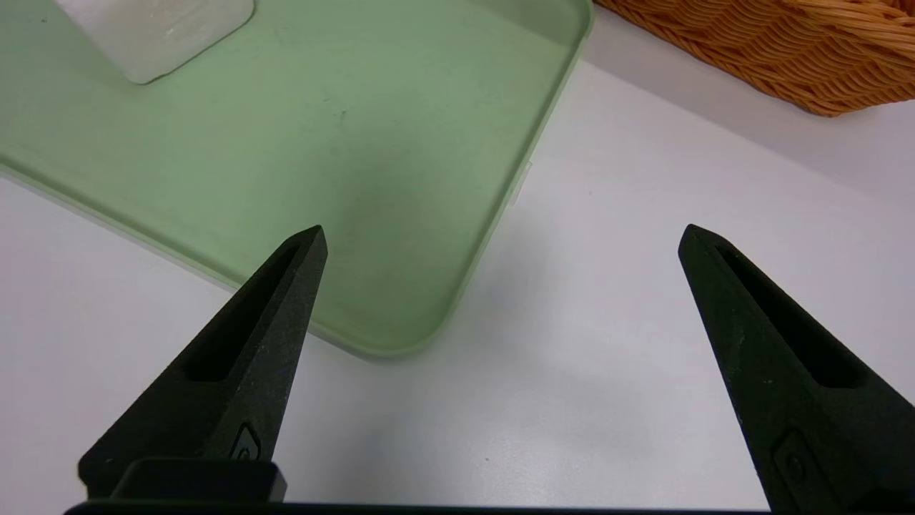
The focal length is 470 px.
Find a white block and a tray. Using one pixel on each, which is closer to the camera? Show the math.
White block: pixel (151, 33), depth ≈ 23.8 cm
Tray: pixel (351, 120), depth ≈ 26.7 cm
Compare the depths: 23.8 < 26.7
Closer: white block
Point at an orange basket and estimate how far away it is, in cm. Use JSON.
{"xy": [820, 51], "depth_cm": 24.7}
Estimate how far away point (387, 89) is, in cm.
27.5
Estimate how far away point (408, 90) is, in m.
0.276
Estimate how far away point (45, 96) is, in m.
0.256
